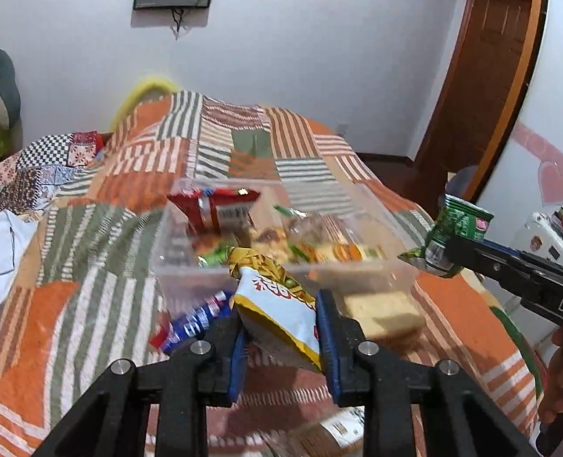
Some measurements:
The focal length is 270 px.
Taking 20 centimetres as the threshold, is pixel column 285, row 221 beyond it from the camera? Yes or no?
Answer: yes
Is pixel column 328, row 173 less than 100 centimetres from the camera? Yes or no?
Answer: yes
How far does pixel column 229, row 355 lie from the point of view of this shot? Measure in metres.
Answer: 0.076 metres
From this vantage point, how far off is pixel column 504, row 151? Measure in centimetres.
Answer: 93.7 centimetres
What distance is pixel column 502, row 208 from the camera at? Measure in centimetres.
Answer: 97.4 centimetres
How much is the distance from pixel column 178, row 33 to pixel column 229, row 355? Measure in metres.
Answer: 1.535 metres
